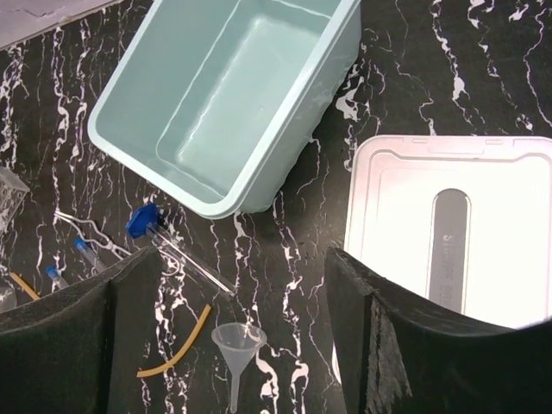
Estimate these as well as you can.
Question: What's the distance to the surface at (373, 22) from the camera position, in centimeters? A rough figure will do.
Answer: The surface at (373, 22) is at a depth of 48 cm.

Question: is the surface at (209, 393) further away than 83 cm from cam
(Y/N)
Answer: N

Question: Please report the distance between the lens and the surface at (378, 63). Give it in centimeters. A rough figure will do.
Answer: The distance between the lens and the surface at (378, 63) is 47 cm.

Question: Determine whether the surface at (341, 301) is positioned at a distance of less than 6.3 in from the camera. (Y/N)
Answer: Y

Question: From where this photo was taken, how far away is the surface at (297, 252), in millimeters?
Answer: The range from the camera to the surface at (297, 252) is 462 mm.

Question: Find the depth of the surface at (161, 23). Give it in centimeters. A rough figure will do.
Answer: Along the camera's viewing axis, the surface at (161, 23) is 42 cm out.

